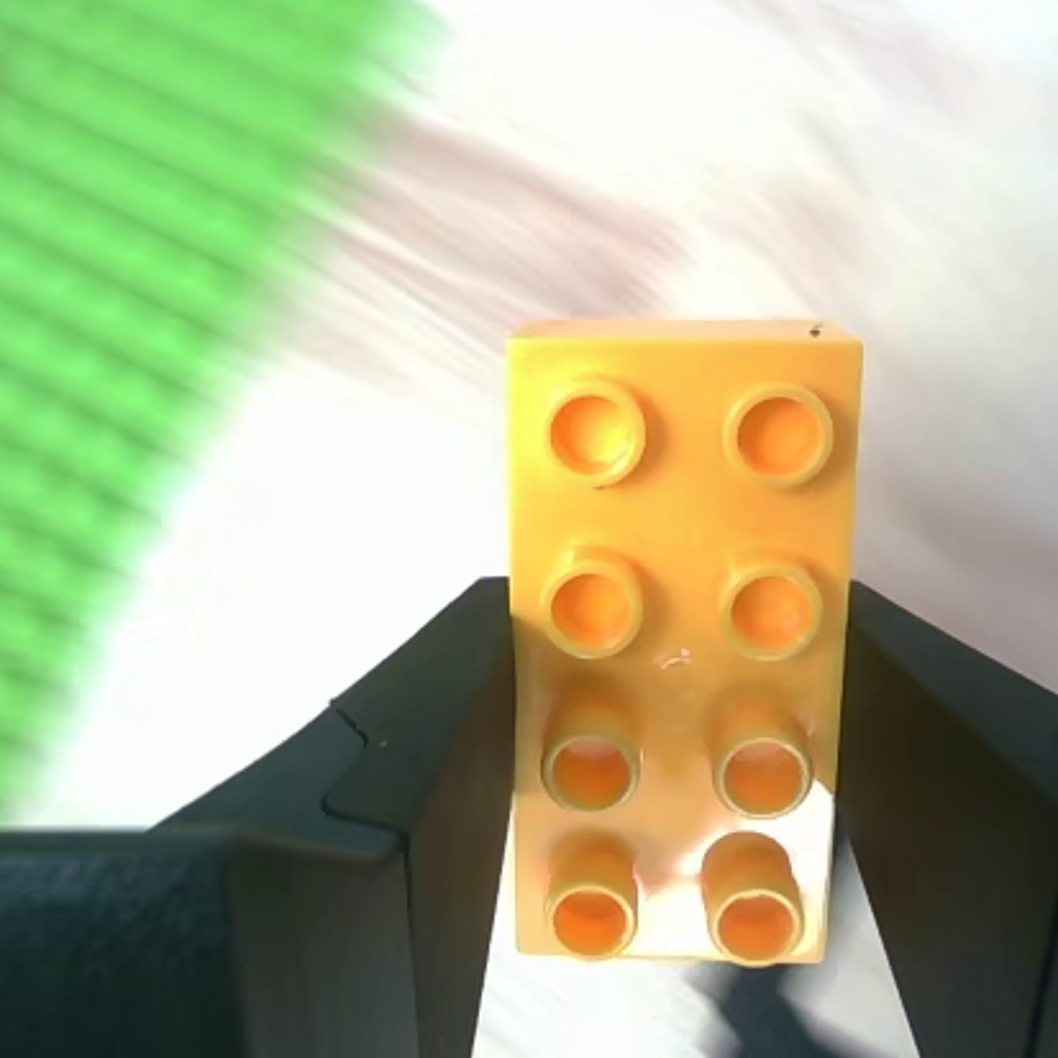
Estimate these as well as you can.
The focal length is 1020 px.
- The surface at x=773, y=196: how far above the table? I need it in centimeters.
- Its height is 0.0 cm.
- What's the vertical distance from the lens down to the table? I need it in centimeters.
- It's 23.5 cm up.
